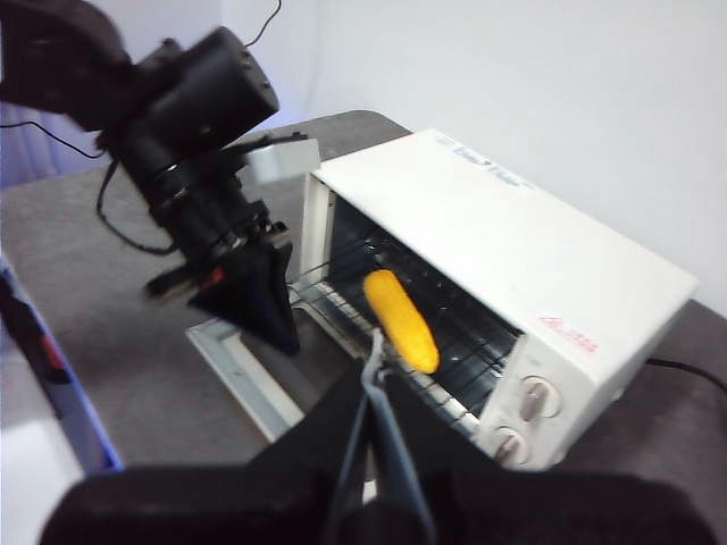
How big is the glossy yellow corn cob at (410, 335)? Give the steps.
Actual size: about 12.7 cm
Endpoints: (370, 273), (433, 370)
Size in the image = sqrt((433 - 370)^2 + (370 - 273)^2) = 116 px
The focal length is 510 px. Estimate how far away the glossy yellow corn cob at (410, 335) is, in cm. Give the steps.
Depth = focal length * actual size / size in the image = 510 * 12.7 / 116 = 55.8 cm
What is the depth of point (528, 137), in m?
0.931
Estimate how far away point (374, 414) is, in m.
0.109
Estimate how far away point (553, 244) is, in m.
0.509
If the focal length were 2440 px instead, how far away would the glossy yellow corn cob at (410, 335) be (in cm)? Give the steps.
Depth = focal length * actual size / size in the image = 2440 * 12.7 / 116 = 267.1 cm
